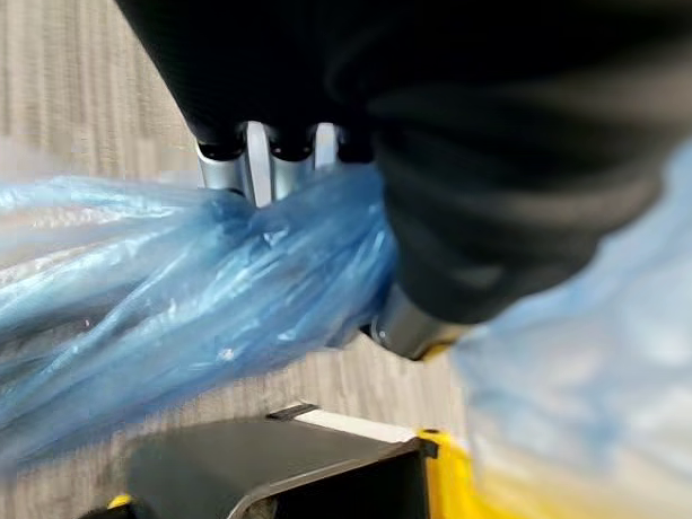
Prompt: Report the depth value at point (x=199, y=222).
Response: 11.6 cm.

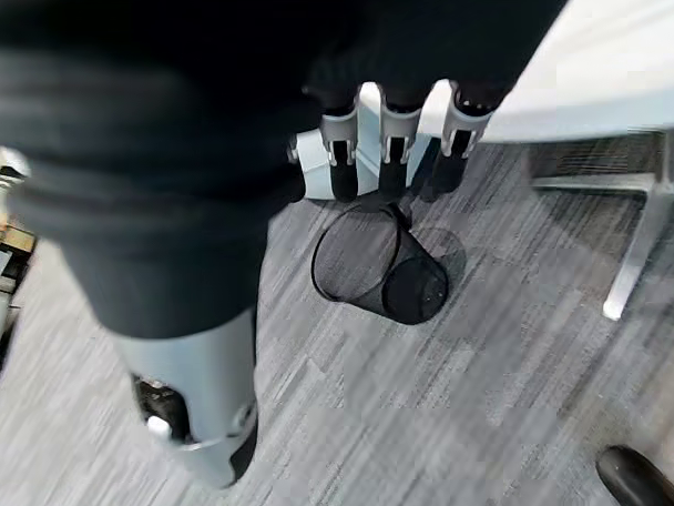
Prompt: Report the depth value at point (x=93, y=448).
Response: 151.7 cm.

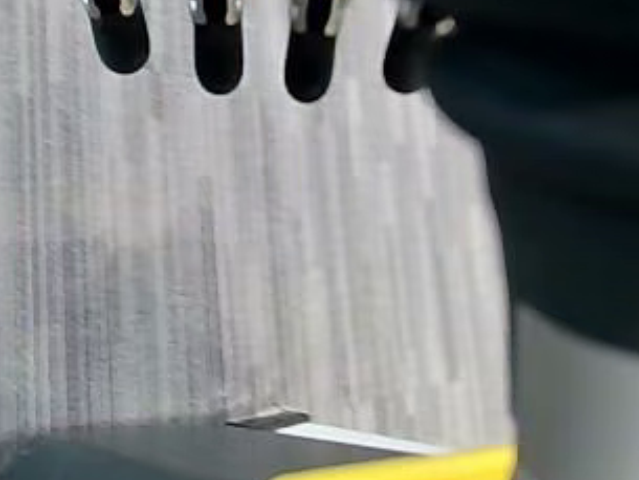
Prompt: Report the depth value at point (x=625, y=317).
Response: 6.8 cm.

